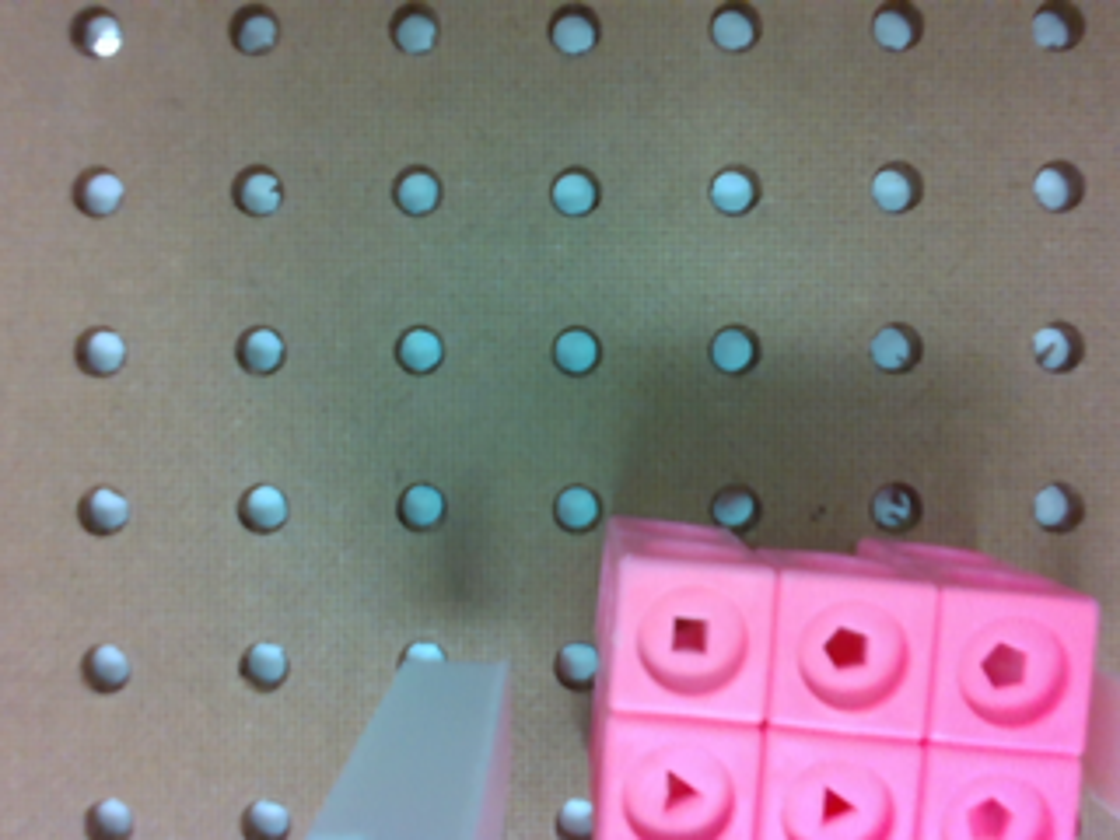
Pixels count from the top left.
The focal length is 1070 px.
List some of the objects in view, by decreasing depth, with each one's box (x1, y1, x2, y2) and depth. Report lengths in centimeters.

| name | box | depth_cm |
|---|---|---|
| pink plastic block | [595, 522, 774, 724] | 13.9 |
| pink plastic block | [760, 550, 938, 742] | 13.8 |
| pink plastic block | [928, 584, 1099, 756] | 13.6 |
| pink plastic block | [917, 746, 1082, 840] | 13.4 |
| pink plastic block | [595, 718, 763, 840] | 13.3 |
| pink plastic block | [756, 728, 924, 840] | 13.3 |

